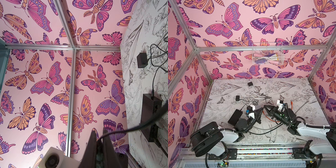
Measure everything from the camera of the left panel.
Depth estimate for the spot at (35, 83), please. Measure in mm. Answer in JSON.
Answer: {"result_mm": 811}
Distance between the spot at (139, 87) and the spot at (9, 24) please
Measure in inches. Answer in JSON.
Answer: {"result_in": 34.1}
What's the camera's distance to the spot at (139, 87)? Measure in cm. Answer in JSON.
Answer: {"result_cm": 40.3}
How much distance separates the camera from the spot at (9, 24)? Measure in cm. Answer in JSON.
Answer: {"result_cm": 68.8}
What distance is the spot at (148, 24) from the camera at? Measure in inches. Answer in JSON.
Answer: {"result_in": 12.6}
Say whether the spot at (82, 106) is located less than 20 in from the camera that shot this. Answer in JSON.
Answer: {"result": false}
